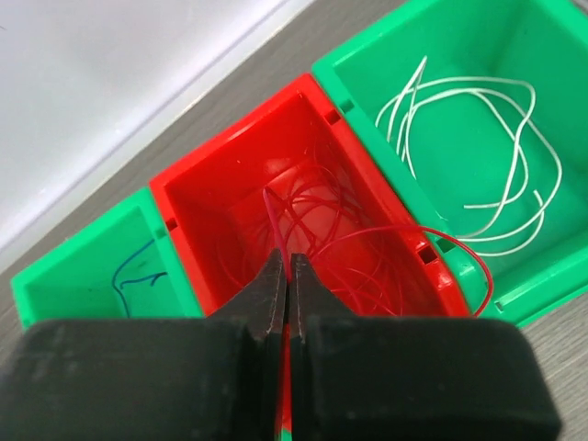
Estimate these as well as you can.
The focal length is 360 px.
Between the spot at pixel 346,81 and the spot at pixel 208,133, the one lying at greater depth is the spot at pixel 208,133.
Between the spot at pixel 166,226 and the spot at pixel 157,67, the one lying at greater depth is the spot at pixel 157,67.
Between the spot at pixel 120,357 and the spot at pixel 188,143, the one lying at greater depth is the spot at pixel 188,143.
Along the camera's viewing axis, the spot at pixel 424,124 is 0.258 m out.
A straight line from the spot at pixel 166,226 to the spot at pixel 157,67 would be 0.180 m long.
